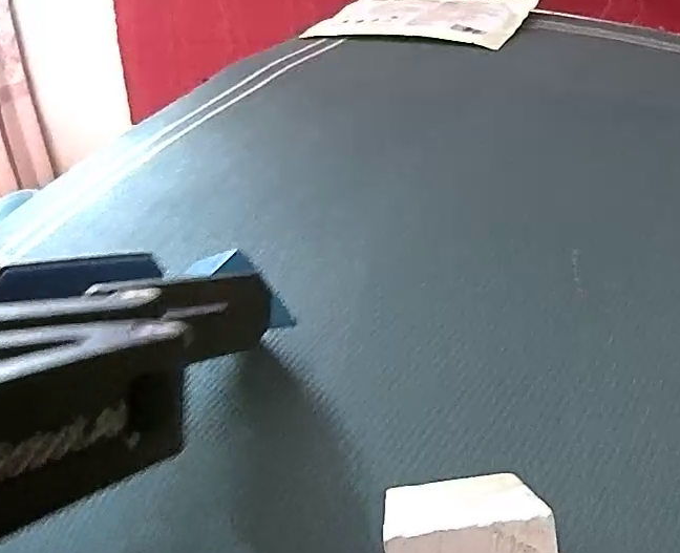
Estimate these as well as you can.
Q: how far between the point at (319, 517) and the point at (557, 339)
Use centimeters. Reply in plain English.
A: The distance separating the point at (319, 517) and the point at (557, 339) is roughly 8.3 cm.
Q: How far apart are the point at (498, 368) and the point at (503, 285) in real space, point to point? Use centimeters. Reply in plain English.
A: Between the point at (498, 368) and the point at (503, 285), the distance is 3.6 cm.
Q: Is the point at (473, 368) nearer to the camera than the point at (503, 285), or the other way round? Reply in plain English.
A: Checking the point at (503, 285) against the point at (473, 368), the one with less depth is the point at (473, 368).
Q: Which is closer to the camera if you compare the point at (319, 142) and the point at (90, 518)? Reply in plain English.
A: Between the point at (319, 142) and the point at (90, 518), the one more in the foreground is the point at (90, 518).
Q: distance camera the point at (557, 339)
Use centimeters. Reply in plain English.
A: The estimated depth of the point at (557, 339) from the camera is 17.2 cm.
